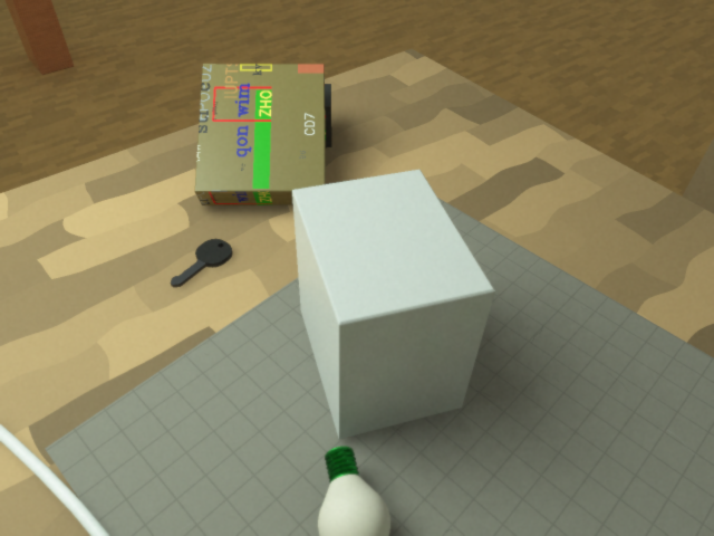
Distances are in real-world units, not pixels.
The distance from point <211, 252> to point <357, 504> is 197 mm.
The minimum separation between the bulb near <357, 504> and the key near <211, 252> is 150 mm.
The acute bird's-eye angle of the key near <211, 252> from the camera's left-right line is 55 degrees.
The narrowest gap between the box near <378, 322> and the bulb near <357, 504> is 14 mm.
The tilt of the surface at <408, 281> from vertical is 90 degrees.
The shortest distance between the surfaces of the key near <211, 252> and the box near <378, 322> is 65 mm.
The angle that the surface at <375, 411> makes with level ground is 90 degrees.
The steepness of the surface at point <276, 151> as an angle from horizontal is 27 degrees.
